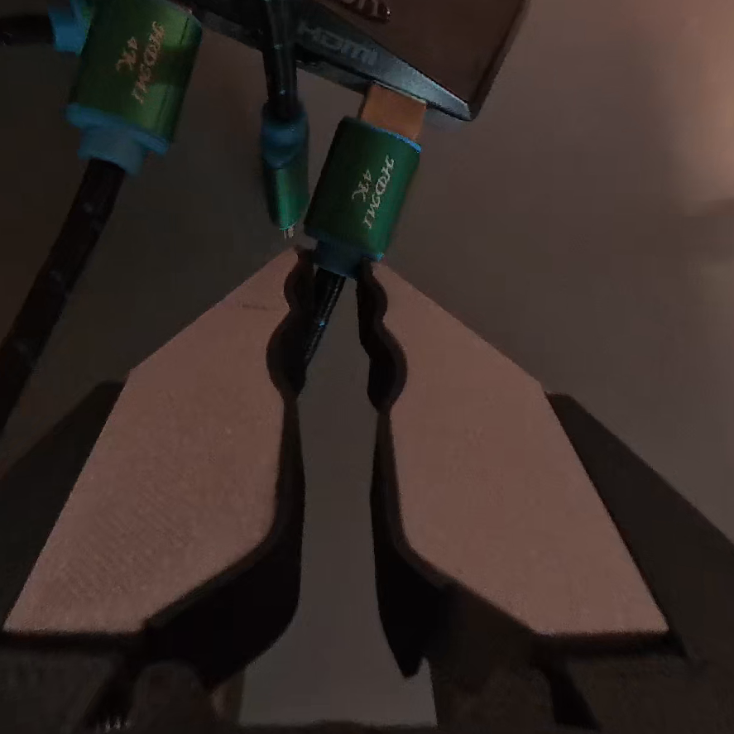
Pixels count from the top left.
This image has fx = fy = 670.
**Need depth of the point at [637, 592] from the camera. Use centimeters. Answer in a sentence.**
The distance from the camera to the point at [637, 592] comes out to 7.1 cm.

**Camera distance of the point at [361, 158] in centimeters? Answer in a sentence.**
From the viewpoint of this photo, the point at [361, 158] is 14.3 cm away.

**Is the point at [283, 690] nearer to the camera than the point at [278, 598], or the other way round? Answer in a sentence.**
Comparing the point at [278, 598] and the point at [283, 690], the smaller distance from the camera belongs to the point at [278, 598].

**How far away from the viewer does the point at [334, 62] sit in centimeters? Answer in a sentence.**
The point at [334, 62] has a depth from the camera of 13.7 cm.

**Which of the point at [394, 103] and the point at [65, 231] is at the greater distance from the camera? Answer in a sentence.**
Measured from the camera, the farther of the point at [394, 103] and the point at [65, 231] is the point at [394, 103].

